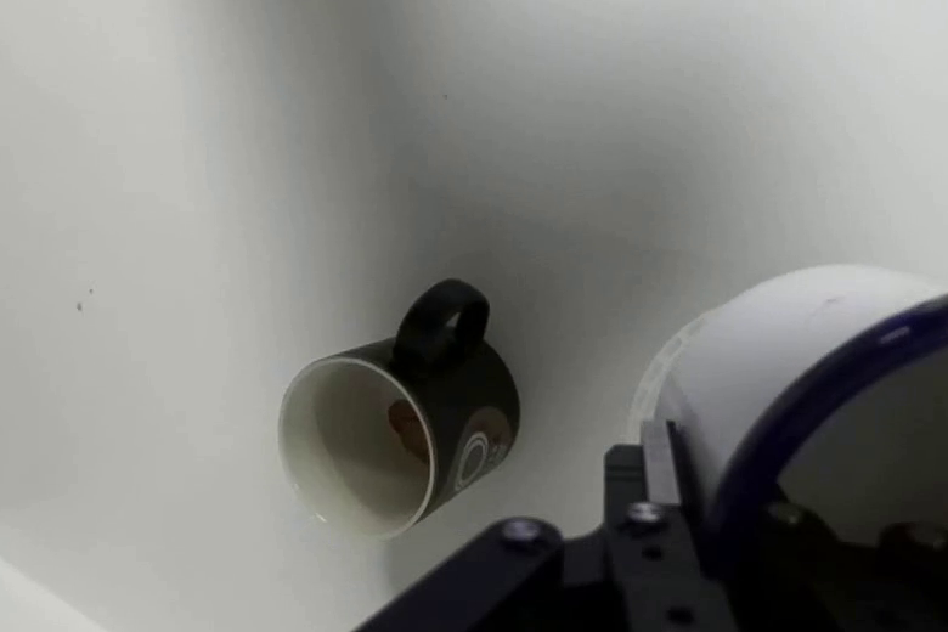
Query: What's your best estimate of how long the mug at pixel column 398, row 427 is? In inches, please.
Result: 4.8 in
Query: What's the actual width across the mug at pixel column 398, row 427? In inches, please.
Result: 3.2 in
